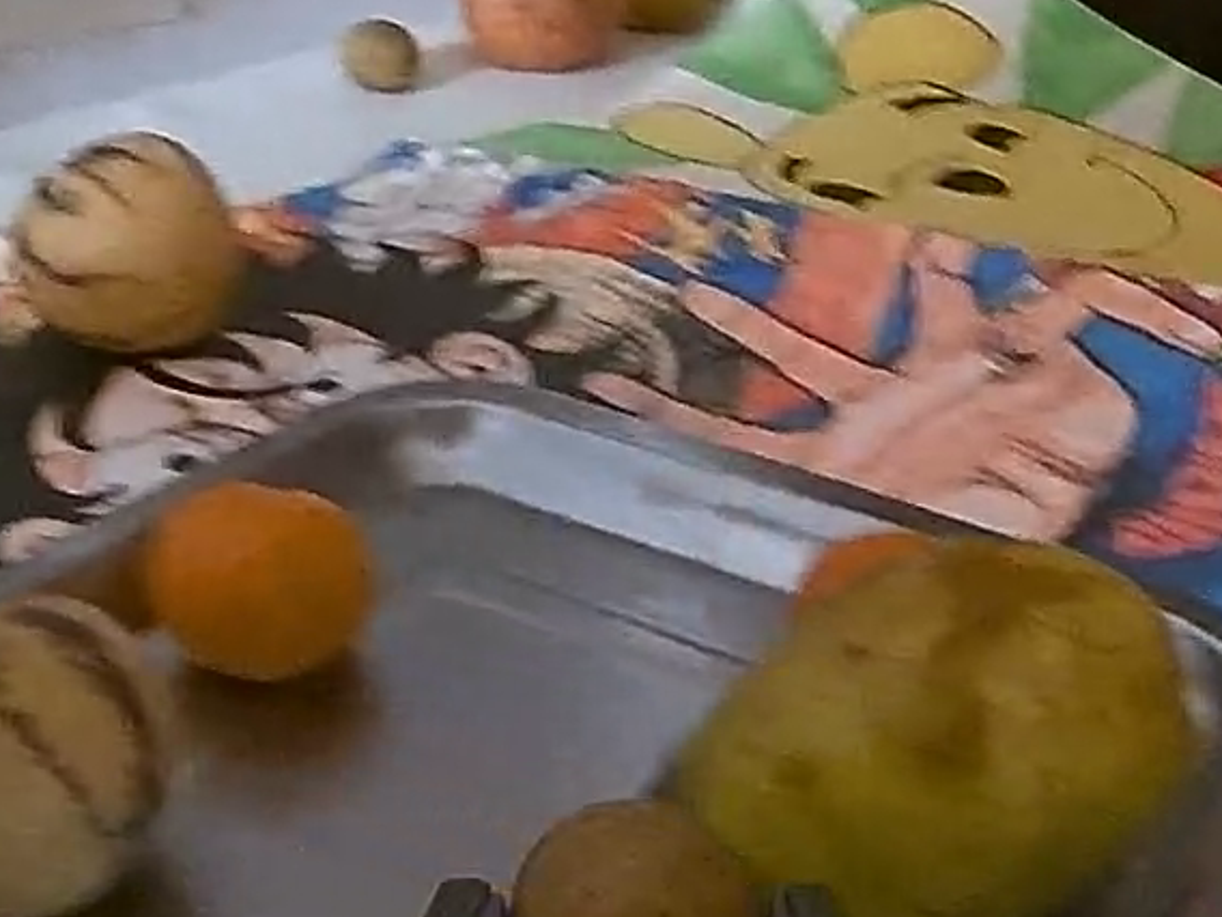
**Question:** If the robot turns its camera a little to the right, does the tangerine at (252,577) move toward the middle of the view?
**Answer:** no

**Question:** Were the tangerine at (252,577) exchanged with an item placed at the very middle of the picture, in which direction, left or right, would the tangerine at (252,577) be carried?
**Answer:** right

